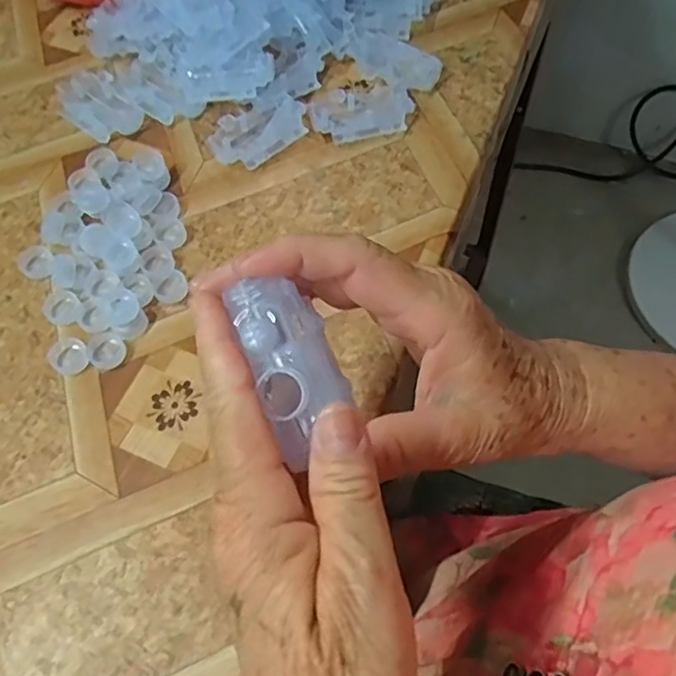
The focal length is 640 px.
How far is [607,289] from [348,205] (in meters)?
1.216

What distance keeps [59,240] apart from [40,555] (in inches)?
7.71

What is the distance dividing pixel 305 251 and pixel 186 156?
260mm

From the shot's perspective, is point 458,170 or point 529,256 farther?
point 529,256

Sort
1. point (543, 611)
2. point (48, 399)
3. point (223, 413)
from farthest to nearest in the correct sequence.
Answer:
point (48, 399), point (543, 611), point (223, 413)

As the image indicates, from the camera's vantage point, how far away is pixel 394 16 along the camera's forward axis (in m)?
0.513

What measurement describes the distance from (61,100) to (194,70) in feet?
0.338

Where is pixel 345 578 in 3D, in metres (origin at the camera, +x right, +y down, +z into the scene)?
(0.002, 0.067, 0.178)

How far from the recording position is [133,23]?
47.5 cm

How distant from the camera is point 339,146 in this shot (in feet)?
1.455

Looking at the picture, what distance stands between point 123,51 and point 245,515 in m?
0.437

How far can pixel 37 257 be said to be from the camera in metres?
0.399

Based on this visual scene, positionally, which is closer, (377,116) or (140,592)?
(140,592)

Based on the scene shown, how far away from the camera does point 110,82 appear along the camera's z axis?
0.471 m

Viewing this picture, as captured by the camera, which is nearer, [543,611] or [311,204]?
[543,611]

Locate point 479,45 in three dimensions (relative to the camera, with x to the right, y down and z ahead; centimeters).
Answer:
(11.2, -23.2, 50.8)

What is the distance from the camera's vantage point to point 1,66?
1.674 ft

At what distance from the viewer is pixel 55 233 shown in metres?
0.405

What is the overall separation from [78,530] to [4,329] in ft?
0.452

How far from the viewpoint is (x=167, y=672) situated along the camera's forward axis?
0.278 m

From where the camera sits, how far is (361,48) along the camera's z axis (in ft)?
1.609

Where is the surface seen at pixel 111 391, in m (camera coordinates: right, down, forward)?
(-0.125, 0.029, 0.353)

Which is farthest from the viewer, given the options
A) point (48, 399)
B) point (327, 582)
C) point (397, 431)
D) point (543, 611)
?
point (48, 399)
